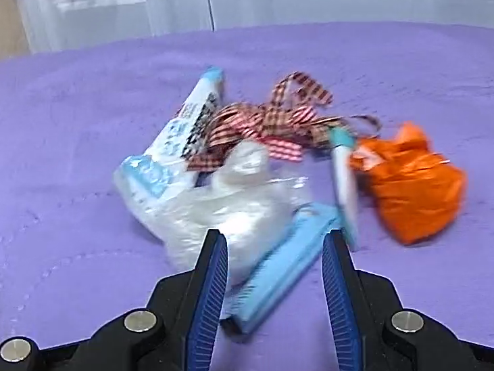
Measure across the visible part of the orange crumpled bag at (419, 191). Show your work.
True span ≈ 5.0 cm
Endpoints: (388, 138), (442, 231)
Apparent span = √((442 − 388)² + (231 − 138)²) = 108 px
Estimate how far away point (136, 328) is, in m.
0.073
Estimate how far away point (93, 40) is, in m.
0.664
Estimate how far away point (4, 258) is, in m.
0.195
